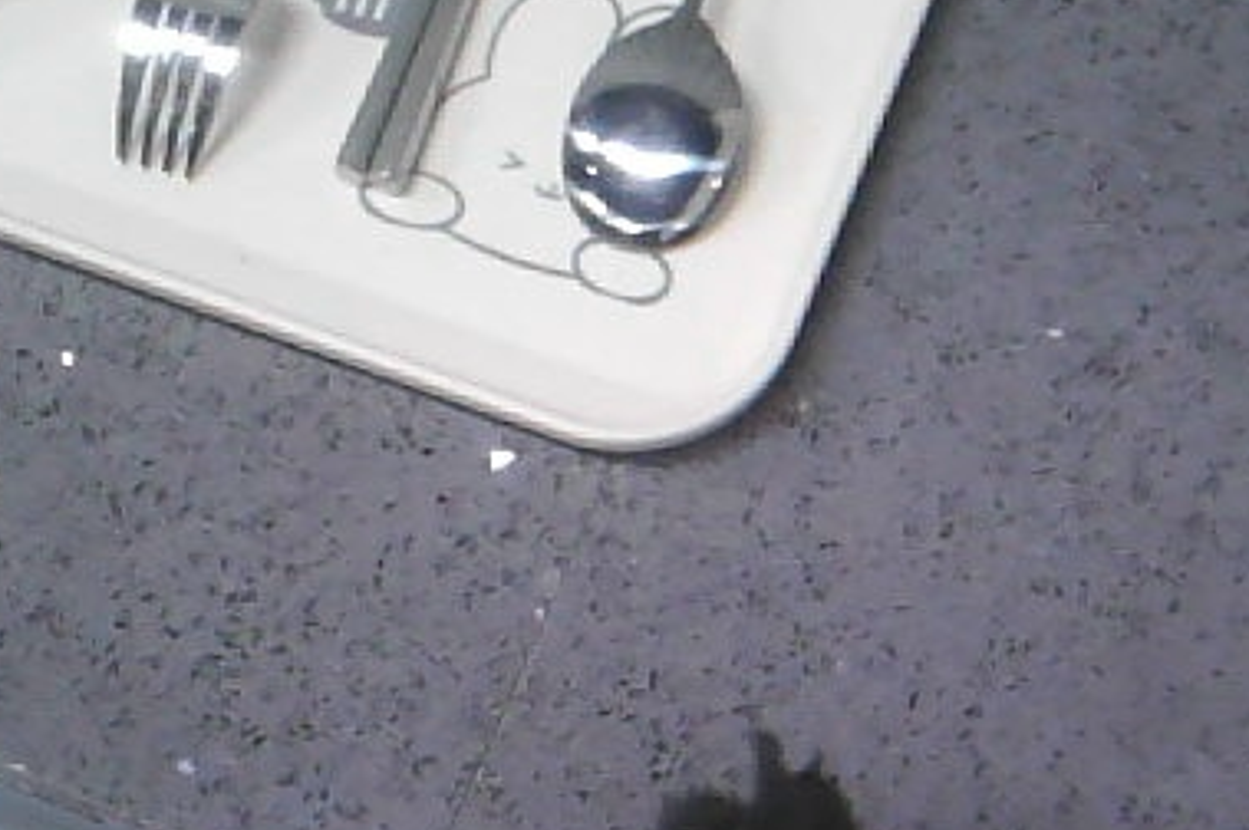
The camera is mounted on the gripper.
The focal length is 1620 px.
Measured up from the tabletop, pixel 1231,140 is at 0.0 cm.
